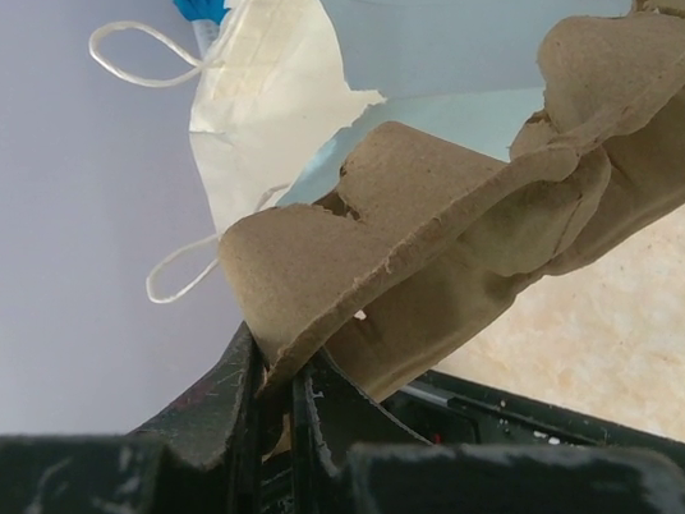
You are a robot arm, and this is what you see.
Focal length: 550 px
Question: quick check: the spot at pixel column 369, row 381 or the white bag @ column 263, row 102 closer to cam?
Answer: spot at pixel column 369, row 381

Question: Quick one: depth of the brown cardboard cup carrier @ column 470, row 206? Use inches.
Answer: 4.5

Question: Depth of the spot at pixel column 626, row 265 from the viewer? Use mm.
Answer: 444

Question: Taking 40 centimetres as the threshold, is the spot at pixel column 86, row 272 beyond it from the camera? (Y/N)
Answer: Y.

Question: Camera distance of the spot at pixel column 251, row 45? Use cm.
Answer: 37.0

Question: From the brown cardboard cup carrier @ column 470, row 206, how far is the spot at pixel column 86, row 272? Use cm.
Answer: 77.7

